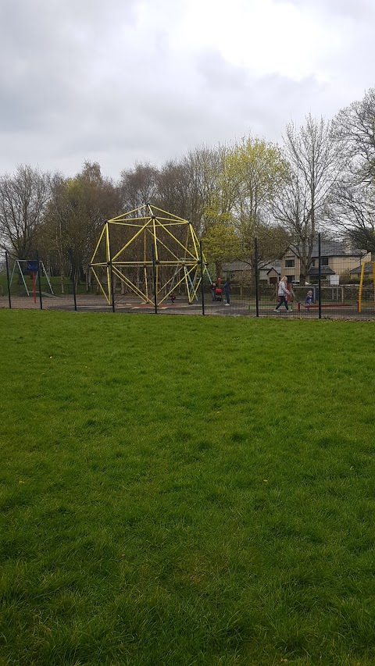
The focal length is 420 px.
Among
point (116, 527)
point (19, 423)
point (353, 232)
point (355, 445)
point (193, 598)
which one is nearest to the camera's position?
point (193, 598)

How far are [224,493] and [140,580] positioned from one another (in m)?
1.13

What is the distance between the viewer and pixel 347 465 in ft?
12.9

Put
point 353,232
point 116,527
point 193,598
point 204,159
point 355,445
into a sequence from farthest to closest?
point 204,159 → point 353,232 → point 355,445 → point 116,527 → point 193,598

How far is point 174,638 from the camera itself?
2180 mm

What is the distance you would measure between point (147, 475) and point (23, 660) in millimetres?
1887

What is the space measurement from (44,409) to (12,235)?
171 feet

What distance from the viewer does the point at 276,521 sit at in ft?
10.2

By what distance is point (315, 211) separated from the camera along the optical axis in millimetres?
34125

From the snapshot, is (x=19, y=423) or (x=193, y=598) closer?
(x=193, y=598)

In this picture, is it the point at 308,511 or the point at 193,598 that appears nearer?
the point at 193,598

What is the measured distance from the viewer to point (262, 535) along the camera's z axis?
9.75 ft

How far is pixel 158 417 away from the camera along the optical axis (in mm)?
5348

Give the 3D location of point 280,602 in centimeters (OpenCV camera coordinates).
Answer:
(52, 151, 238)

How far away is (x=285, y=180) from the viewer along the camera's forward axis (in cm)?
3581

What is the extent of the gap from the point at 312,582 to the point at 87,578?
1358 mm

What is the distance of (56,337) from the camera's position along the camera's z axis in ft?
35.9

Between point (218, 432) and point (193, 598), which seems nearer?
point (193, 598)

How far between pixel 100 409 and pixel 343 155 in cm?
2959

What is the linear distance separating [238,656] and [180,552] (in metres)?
0.80

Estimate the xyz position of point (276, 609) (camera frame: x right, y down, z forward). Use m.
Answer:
(0.49, 1.52, 2.33)

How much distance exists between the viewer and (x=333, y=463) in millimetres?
3977

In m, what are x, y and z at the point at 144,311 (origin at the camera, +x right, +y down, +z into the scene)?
(-2.01, -0.98, 19.62)
